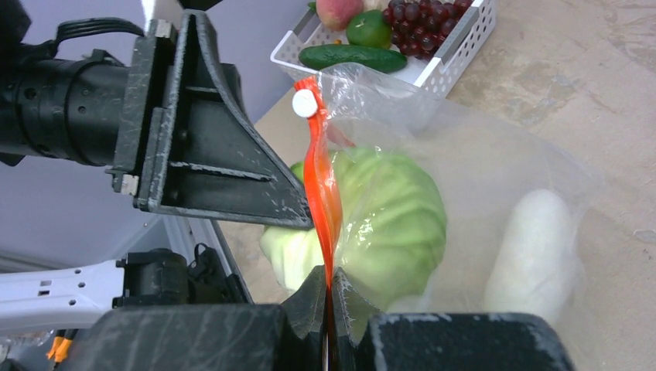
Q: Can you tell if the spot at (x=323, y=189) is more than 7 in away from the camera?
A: No.
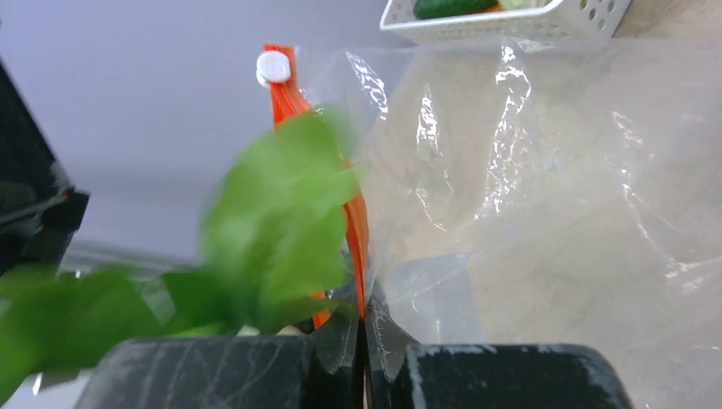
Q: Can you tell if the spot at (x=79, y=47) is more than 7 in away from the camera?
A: Yes.
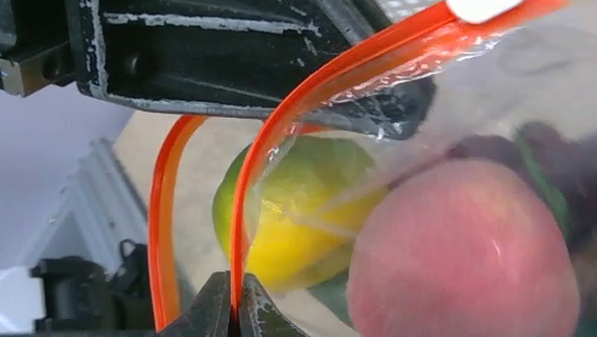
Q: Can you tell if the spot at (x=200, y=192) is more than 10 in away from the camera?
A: Yes.
